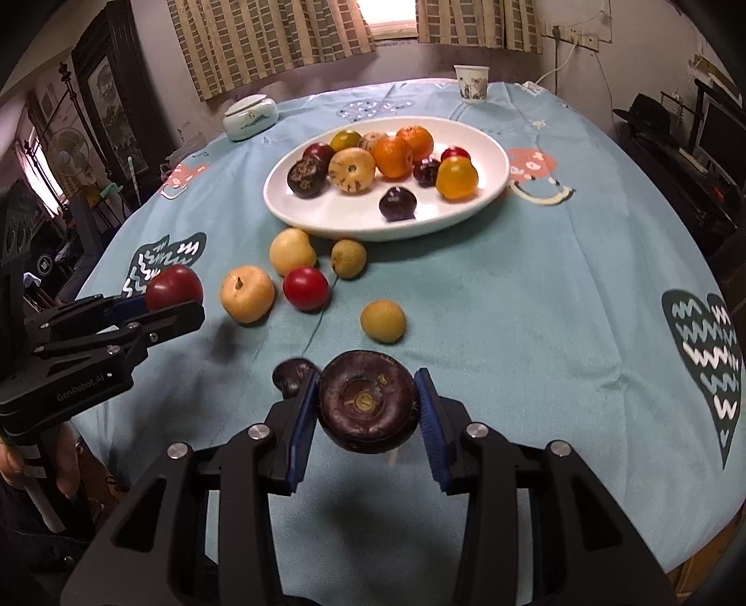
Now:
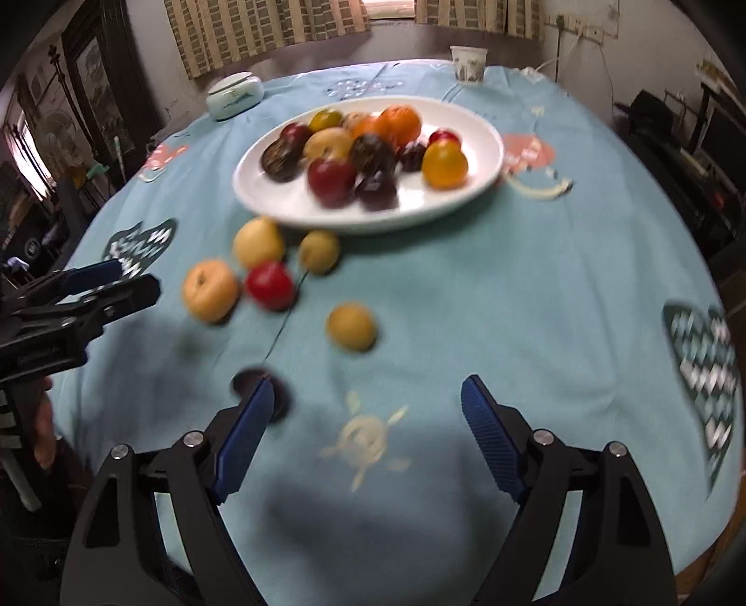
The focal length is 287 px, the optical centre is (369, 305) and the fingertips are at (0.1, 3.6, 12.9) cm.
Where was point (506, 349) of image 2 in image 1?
[520, 336]
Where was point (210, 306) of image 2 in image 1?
[249, 307]
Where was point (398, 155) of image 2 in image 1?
[415, 171]
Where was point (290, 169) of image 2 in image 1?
[318, 185]
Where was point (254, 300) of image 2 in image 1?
[290, 302]
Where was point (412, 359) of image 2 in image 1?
[439, 348]
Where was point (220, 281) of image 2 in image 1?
[258, 285]
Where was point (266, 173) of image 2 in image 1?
[295, 189]
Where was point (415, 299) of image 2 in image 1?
[437, 295]
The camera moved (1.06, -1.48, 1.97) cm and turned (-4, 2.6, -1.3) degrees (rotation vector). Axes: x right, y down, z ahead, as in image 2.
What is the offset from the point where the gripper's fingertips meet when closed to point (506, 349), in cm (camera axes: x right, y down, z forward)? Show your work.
Same point in image 1: (520, 336)
Lens distortion: large, but it mostly cancels out here
Without the rotation = (520, 336) rotated by (4, -2.6, 1.3) degrees = (502, 319)
Parallax in y = 319 - 349 = -30 px
Pixels from centre = 319 - 305 = 14 px
Depth = (focal length * move down - pixels from centre * move ahead) / parallax = (287 * (-1.48) - 14 * 1.97) / (-30) = (-424.76 - 27.58) / (-30) = -452.34 / (-30) = 15.1 cm
Right of the camera ~ 7.9 cm
Down from the camera ~ 2.6 cm
From the fingertips = (right, down, depth) - fingertips = (7.9, 2.6, 15.1) - (0.1, 3.6, 12.9) = (7.8, -1.0, 2.2) cm
Would closing now pinch that exact spot? no
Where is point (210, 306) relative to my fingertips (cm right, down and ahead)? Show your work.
Same point in image 1: (249, 307)
Lens distortion: too large to triangulate
Depth ~ 16.7 cm
Right of the camera ~ -10.3 cm
Down from the camera ~ 0.1 cm
From the fingertips = (right, down, depth) - fingertips = (-10.3, 0.1, 16.7) - (0.1, 3.6, 12.9) = (-10.4, -3.5, 3.8) cm
Would closing now pinch that exact spot? no
